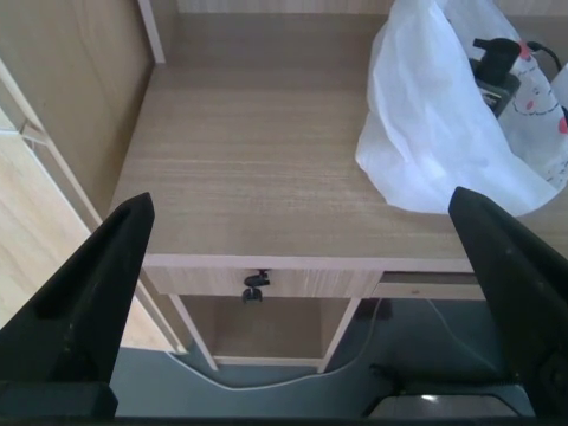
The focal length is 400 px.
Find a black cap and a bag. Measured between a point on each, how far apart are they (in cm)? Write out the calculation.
Black cap: pixel (502, 47), depth ≈ 39.1 cm
Bag: pixel (438, 147), depth ≈ 39.3 cm
Difference across the image ≈ 11.8 cm
Depth difference = 39.3 - 39.1 = 0.2 cm
Straight-line distance = √(difference across the image² + depth difference²) = √(11.8² + 0.2²) = 11.8 cm
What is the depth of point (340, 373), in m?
1.029
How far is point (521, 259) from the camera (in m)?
0.097
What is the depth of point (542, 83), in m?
0.477
